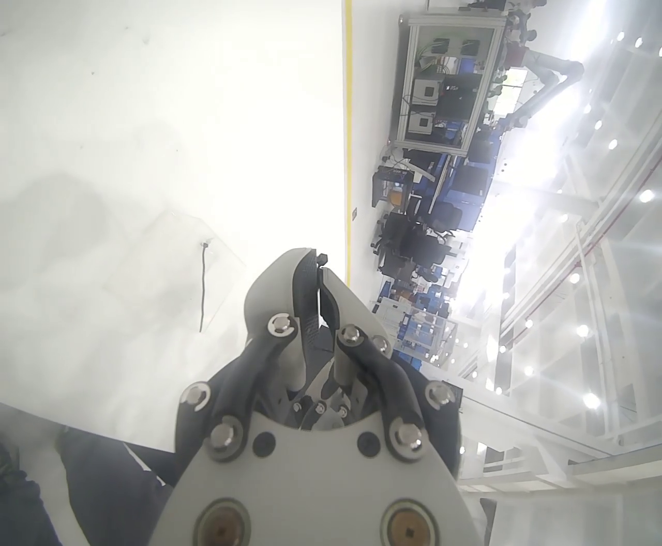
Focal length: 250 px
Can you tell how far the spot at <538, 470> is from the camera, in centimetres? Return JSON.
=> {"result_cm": 550}
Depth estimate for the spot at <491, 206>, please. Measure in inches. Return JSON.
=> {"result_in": 261}
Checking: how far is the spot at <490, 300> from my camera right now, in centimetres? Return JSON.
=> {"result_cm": 713}
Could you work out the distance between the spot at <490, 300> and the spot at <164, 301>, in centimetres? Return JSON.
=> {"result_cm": 861}
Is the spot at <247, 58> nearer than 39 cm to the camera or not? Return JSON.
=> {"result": true}
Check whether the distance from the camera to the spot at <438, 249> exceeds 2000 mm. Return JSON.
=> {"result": true}
